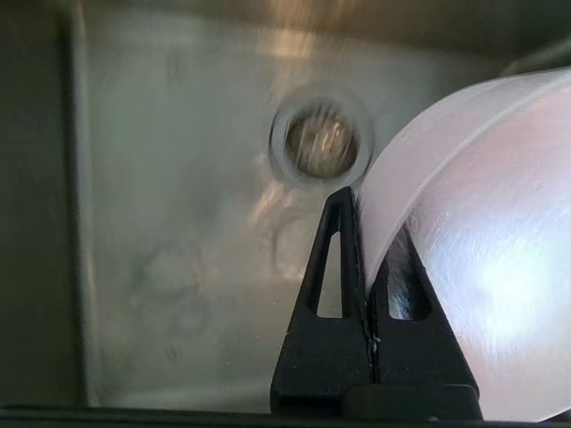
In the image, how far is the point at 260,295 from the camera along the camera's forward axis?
428mm

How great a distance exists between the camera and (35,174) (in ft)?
1.062

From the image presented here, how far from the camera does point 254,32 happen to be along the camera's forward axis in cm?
41.1

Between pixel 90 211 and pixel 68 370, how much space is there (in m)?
0.151

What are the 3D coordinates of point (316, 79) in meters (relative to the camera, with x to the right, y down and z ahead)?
(0.036, -0.153, 0.438)

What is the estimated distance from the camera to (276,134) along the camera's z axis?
1.420ft

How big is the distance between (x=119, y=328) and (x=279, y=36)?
34.5 centimetres

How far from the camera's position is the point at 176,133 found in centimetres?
41.3

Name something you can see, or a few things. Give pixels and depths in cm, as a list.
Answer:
- drain (320, 143): 44.3 cm

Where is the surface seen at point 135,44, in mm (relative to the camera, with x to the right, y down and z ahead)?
(-150, -170, 402)

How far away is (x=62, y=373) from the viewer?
1.191 feet

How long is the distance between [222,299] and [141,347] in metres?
0.093

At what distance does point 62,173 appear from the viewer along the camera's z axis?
36.7 cm

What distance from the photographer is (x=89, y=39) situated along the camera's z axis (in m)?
0.393

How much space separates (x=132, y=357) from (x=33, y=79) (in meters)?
0.269
